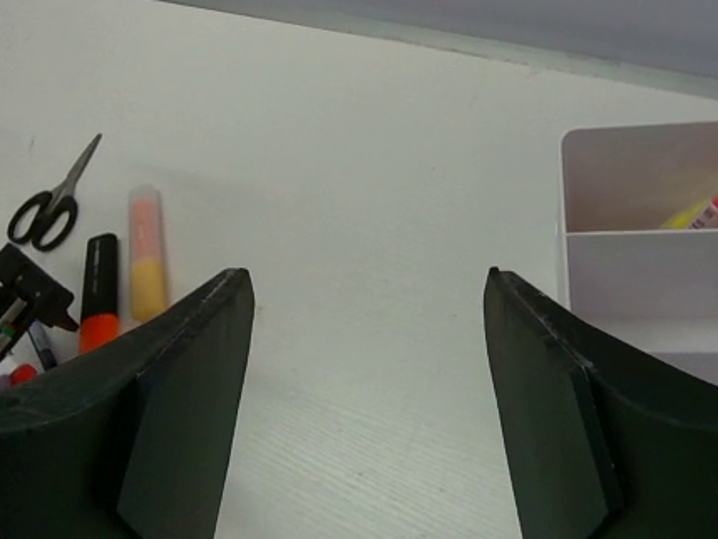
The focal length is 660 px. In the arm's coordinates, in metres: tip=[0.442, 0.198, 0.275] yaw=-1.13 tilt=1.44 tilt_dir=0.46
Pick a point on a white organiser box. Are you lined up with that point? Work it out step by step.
White organiser box: at (671, 241)
Going straight down, the gripper lands at: (469, 489)
Error right in the picture ~ 0.112 m
Error up in the picture ~ 0.088 m
Picture right, in the arm's axes = (cos(yaw), sin(yaw)) = (cos(-1.13), sin(-1.13)) = (0.427, -0.904)
Picture up, in the arm's axes = (-sin(yaw), cos(yaw)) = (0.904, 0.427)
Move = error right * picture right + error up * picture up = 0.112 * (0.427, -0.904) + 0.088 * (0.904, 0.427) = (0.127, -0.064) m
New position = tip + move = (0.442, 0.198) + (0.127, -0.064) = (0.569, 0.134) m
Length of the move = sqrt(0.127**2 + (-0.064)**2) = 0.142 m
Lined up (within 0.02 m)? 0.142 >= 0.02, so no
